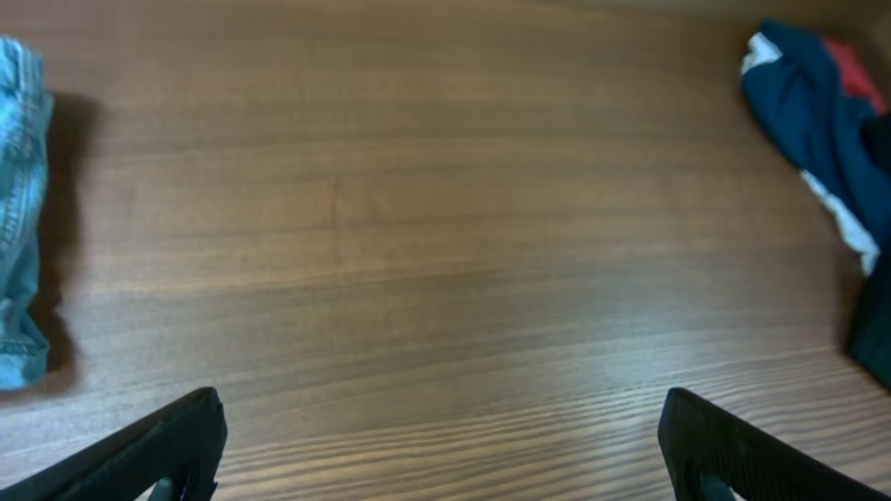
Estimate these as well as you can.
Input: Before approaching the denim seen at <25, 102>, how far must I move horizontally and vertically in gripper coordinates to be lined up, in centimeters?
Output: Move the gripper 31.1 cm left and 2.6 cm up.
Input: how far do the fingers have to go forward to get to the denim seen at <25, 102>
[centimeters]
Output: 27.4 cm forward.
